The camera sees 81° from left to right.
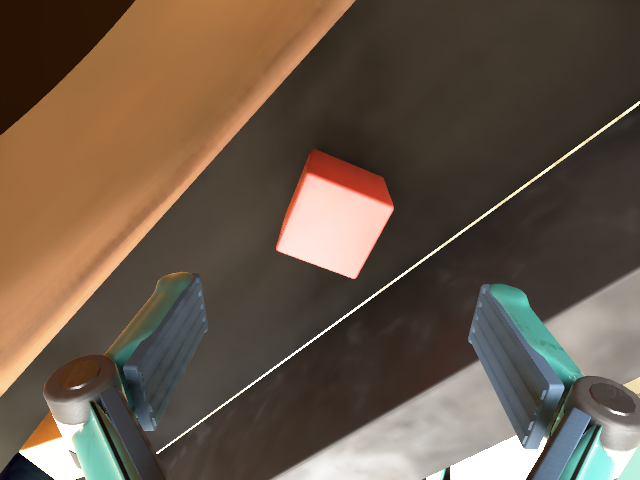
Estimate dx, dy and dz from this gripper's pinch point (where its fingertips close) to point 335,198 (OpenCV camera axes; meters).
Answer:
(0.002, -0.045, 0.058)

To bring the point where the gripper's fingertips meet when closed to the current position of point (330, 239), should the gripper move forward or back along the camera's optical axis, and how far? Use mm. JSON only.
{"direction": "forward", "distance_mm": 69}

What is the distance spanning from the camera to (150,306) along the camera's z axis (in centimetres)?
11.2

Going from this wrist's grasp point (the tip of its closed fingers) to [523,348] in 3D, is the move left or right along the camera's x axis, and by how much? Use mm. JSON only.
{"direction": "right", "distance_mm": 48}

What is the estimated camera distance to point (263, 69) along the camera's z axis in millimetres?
77

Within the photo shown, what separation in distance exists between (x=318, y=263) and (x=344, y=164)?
0.063 metres

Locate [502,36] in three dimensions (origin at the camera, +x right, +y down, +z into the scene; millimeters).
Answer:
(98, -109, 199)

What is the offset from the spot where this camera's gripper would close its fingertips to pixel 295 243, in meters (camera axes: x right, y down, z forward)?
(-0.020, -0.022, 0.071)

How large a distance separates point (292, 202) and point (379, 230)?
5.2 cm

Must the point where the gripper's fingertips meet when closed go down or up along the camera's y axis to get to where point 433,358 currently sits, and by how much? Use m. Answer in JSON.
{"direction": "down", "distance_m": 0.039}

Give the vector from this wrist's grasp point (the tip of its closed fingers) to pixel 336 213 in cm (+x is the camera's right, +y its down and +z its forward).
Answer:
(0.2, -3.8, 6.2)

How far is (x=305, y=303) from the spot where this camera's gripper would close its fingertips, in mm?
156

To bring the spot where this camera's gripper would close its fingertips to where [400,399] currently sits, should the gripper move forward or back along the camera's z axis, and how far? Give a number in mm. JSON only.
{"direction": "forward", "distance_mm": 59}

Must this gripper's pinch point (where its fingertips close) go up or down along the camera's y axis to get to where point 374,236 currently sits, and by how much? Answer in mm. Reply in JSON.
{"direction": "up", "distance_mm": 25}

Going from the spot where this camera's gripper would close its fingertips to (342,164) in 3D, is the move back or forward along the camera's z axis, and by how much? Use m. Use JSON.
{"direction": "forward", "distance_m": 0.089}

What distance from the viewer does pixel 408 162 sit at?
0.233m

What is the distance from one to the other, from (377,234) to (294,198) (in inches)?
1.96

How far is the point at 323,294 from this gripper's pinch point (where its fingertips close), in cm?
14.9

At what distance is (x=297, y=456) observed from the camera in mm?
222

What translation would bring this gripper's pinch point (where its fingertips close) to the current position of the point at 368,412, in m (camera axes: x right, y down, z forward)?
(0.020, 0.071, 0.070)
